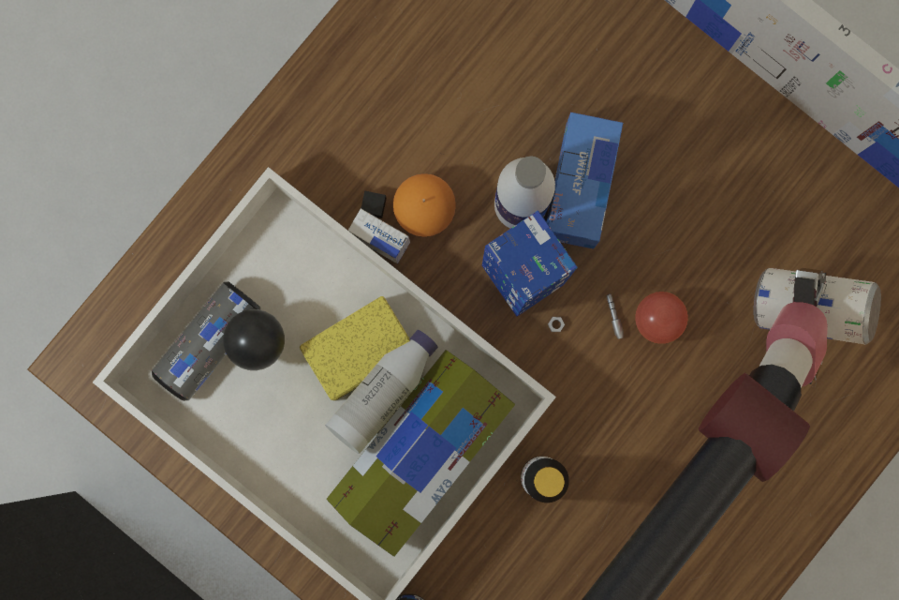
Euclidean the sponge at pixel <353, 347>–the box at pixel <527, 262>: 0.25 m
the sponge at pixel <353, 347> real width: 0.06 m
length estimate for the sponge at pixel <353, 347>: 0.11 m
